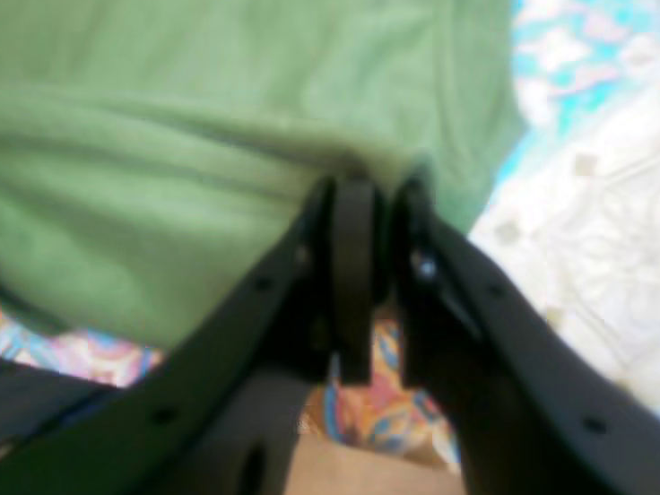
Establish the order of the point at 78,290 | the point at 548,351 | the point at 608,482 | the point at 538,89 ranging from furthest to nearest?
the point at 78,290, the point at 538,89, the point at 548,351, the point at 608,482

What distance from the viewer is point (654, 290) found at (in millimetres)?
156

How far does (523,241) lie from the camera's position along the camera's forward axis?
0.168 metres

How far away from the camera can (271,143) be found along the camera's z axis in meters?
0.166

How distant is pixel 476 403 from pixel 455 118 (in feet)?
0.352

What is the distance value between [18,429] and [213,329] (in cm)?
42.8

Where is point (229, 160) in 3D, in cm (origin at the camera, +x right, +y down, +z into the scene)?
(-3.4, -3.0, 17.0)

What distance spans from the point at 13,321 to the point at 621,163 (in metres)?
0.260

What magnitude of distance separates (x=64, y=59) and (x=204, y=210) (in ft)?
0.278

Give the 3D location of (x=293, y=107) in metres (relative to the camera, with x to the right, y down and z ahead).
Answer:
(-0.012, -0.048, 0.168)

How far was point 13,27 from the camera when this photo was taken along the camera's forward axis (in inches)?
7.93

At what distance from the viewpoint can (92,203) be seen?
0.614 feet

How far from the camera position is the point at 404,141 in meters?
0.159

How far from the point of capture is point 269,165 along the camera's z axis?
0.547ft

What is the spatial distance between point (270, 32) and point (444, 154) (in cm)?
7.3

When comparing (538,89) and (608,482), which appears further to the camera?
(538,89)

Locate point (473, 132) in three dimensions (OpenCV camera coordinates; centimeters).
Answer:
(4.9, -3.9, 16.1)

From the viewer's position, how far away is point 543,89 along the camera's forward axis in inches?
6.33

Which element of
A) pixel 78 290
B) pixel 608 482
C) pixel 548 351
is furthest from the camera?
pixel 78 290

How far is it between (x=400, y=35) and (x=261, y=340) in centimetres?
12.3

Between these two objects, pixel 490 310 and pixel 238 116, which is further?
pixel 238 116

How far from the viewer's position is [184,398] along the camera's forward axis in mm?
63

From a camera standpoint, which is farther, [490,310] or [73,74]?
[73,74]
